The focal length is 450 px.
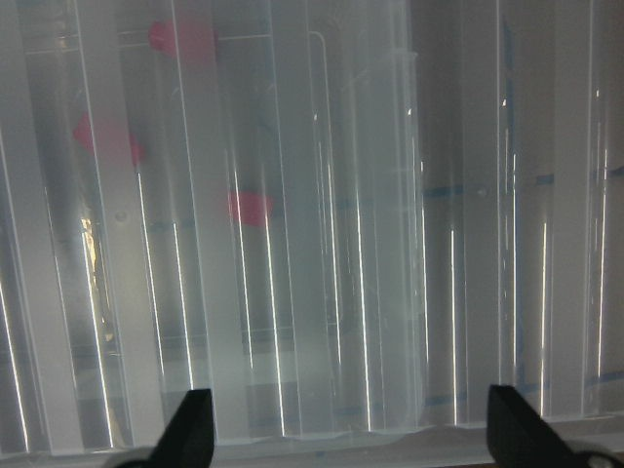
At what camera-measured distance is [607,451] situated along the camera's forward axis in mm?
383

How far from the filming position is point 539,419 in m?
0.121

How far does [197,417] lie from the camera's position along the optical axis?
128 millimetres

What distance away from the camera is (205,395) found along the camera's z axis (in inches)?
5.44
